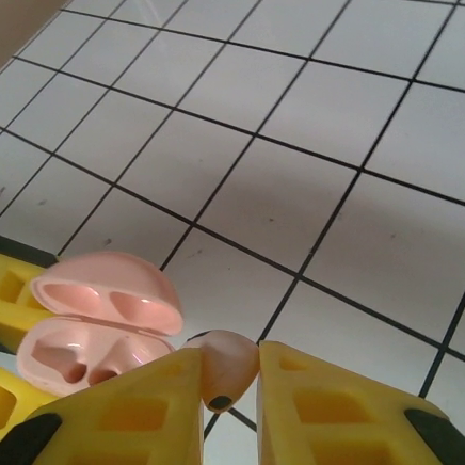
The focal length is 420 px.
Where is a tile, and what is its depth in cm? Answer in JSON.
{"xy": [279, 195], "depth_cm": 34.0}
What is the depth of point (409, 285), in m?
0.276
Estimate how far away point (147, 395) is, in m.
0.070
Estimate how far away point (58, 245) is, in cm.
38.4
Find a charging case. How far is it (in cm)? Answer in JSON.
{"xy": [114, 304], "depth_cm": 12.2}
